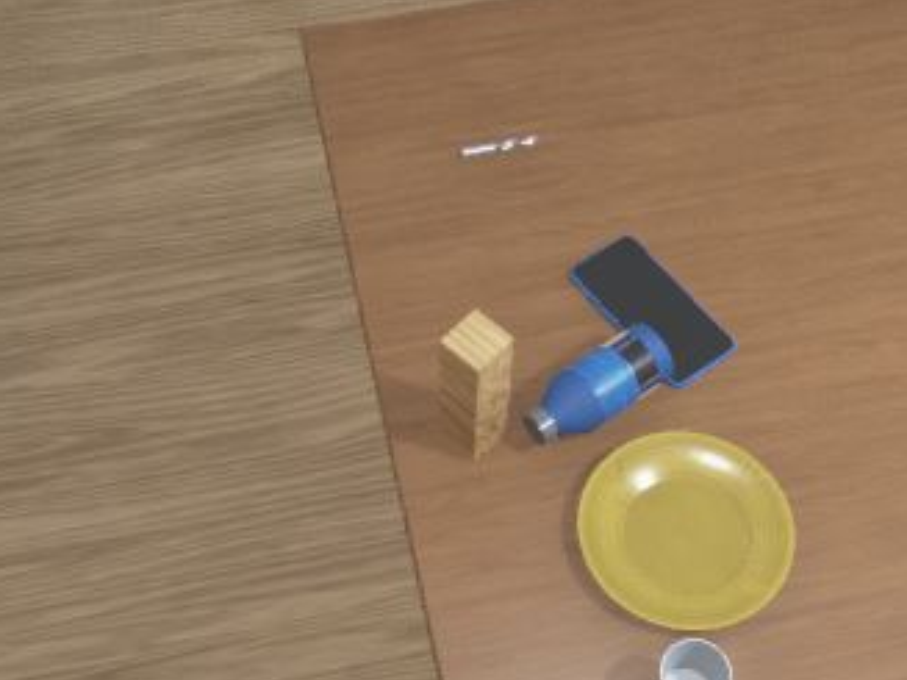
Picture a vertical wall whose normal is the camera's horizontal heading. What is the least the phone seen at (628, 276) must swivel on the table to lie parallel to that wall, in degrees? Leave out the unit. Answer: 54
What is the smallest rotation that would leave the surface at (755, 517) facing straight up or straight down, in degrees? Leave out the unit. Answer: 20
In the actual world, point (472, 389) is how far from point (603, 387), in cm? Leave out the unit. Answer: 12.8
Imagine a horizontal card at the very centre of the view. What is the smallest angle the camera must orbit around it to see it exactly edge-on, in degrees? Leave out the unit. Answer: 58
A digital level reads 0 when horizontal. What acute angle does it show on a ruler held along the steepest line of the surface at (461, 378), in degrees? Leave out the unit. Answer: 89
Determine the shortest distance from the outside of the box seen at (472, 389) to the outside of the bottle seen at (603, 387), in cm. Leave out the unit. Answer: 1.3
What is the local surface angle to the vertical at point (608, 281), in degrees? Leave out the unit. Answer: 90
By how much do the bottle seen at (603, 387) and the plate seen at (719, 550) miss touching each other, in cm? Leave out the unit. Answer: 2.3
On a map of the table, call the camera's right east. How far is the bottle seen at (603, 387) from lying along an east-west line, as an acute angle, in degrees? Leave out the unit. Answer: 37
